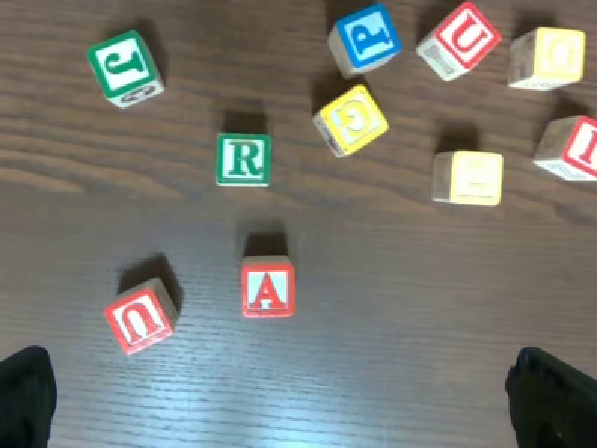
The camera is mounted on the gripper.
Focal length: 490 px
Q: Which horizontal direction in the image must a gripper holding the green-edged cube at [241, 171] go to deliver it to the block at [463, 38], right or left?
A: Right
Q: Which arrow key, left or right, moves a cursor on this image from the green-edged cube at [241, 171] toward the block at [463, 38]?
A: Right
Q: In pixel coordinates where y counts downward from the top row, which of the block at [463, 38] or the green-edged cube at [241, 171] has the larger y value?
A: The green-edged cube
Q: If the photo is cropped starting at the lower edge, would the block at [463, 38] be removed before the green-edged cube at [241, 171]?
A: No
